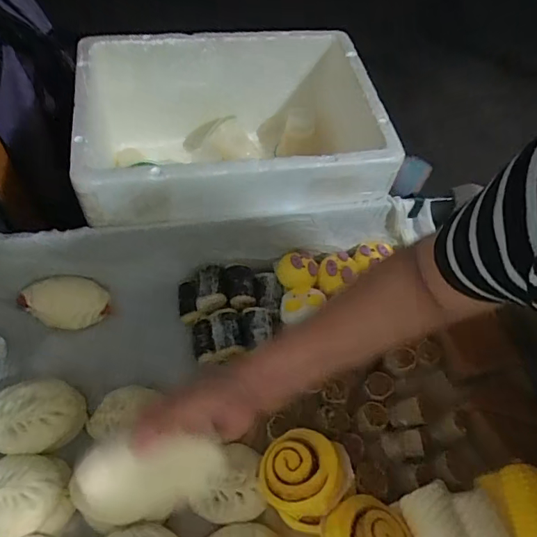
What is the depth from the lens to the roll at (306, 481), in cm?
55.4
